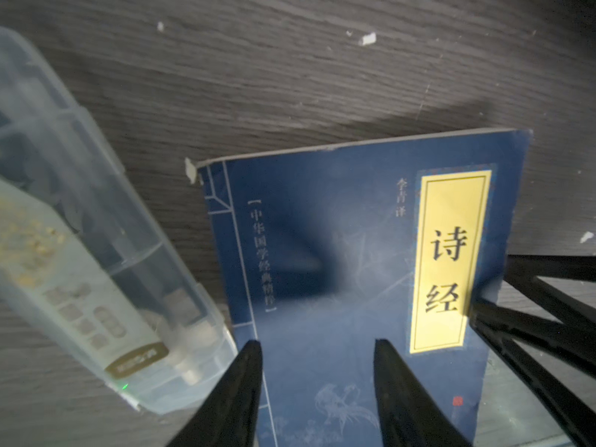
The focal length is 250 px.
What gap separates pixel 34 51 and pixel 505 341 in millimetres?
197

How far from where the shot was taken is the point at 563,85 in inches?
4.49

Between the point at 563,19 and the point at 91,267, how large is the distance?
212mm

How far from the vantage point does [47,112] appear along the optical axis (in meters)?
0.072

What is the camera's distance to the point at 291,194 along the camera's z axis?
0.095m

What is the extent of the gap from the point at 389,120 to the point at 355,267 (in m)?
0.061

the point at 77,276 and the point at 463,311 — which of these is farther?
the point at 463,311

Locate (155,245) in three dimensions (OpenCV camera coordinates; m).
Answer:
(-0.050, 0.007, 0.093)

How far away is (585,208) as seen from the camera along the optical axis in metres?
0.143

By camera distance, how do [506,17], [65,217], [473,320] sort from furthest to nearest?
[473,320]
[506,17]
[65,217]

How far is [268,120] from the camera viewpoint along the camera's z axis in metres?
0.094

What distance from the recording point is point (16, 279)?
0.263 feet

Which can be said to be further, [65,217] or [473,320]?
[473,320]

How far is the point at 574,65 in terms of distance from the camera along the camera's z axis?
111mm

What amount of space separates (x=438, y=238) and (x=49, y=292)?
0.141m

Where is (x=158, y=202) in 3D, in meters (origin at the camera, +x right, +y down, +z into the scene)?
(-0.051, -0.008, 0.096)

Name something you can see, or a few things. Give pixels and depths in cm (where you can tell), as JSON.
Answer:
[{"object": "blue book", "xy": [335, 194], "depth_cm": 9.7}, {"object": "clear plastic case", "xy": [65, 231]}, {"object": "table", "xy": [297, 77], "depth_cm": 9.1}]

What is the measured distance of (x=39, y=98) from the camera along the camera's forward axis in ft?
0.233
